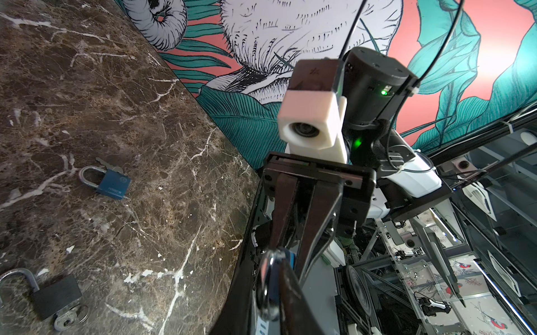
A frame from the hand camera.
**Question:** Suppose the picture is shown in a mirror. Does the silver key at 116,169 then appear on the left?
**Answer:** No.

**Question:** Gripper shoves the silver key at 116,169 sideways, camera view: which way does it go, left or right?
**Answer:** Left.

